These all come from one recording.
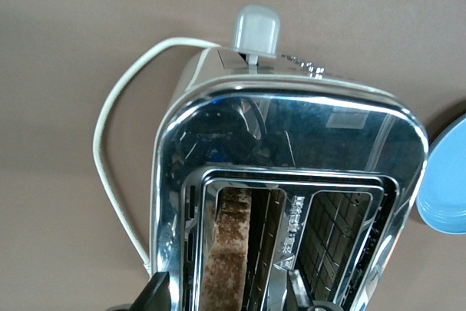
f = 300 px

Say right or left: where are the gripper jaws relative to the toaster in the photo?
left
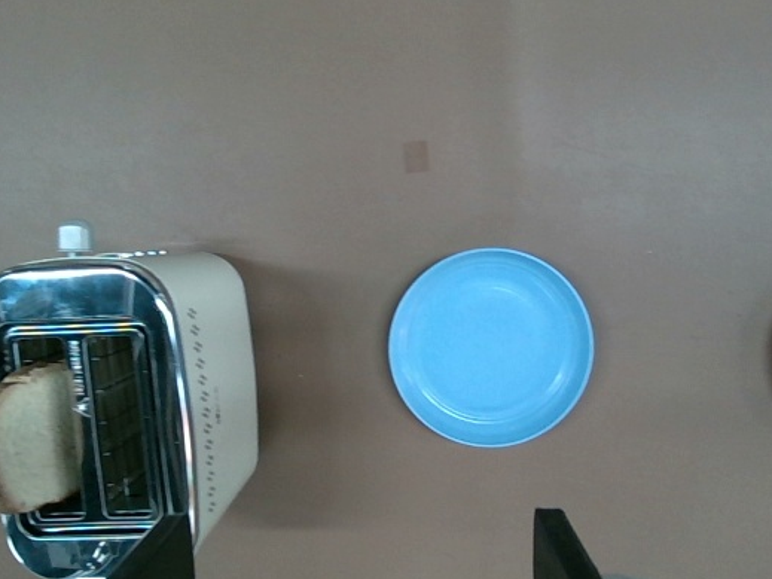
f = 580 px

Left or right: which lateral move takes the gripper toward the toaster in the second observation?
left
